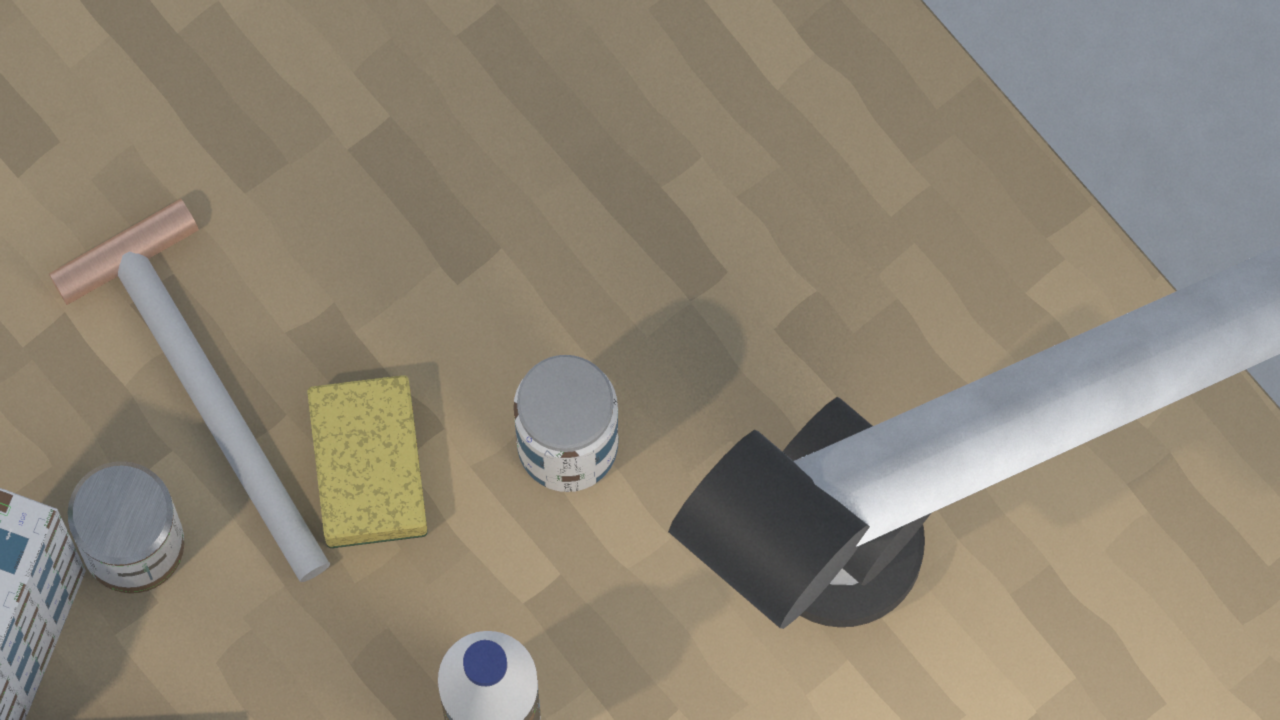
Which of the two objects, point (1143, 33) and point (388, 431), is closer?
point (388, 431)

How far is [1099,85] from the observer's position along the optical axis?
511.3 cm

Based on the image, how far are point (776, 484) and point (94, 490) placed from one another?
570mm

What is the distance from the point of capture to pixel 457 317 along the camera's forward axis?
4.144 meters

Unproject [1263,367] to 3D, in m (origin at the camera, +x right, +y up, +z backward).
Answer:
(0.552, -0.007, -5.050)

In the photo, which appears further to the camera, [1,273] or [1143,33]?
[1143,33]

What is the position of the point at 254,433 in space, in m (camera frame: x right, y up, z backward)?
(-0.279, -0.053, -4.124)

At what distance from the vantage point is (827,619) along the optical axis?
13.327ft

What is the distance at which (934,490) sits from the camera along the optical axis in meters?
3.735

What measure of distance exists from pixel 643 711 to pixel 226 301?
428 millimetres

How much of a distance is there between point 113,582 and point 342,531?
167 millimetres

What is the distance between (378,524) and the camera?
4.070 m

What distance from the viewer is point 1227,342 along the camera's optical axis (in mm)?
3835

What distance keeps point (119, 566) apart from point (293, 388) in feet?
0.704

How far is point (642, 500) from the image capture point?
4112mm

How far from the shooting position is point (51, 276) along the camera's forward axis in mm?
4127

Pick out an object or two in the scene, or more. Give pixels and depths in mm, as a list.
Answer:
- hammer (193, 368): 4109 mm
- bottle (488, 679): 3859 mm
